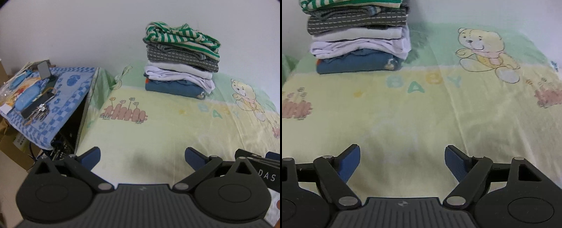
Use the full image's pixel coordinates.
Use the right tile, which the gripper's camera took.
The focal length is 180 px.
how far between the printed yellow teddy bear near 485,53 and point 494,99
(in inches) 6.9
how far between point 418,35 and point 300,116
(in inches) 15.5
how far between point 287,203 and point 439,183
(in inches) 9.0
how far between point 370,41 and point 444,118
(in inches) 8.9
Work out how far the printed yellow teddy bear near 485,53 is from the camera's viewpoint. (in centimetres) 47.1
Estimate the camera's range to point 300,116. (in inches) 12.5
